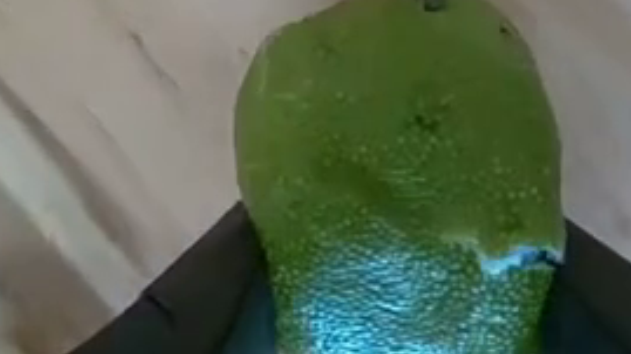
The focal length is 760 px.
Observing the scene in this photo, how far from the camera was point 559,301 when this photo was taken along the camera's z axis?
0.08m

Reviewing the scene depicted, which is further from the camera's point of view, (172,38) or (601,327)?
(172,38)

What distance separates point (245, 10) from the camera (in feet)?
0.39

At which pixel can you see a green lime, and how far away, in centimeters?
(399,169), 8.3 centimeters

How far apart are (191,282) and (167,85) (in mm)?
53

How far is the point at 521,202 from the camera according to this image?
8.1 cm

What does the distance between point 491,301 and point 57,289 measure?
8.0 cm

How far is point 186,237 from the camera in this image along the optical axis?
12.6 cm

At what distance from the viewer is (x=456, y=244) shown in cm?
8.0

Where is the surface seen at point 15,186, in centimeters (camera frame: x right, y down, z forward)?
(-5.1, 0.1, 12.9)

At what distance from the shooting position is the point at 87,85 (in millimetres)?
124

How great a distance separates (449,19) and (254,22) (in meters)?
0.04

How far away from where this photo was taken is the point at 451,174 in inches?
3.22

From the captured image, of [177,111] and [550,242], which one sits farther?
[177,111]

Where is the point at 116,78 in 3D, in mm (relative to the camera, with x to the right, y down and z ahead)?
(-33, -16, 123)

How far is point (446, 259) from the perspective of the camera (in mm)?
81

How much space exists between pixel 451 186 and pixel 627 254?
0.05 metres

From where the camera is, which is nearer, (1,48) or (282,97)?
(282,97)
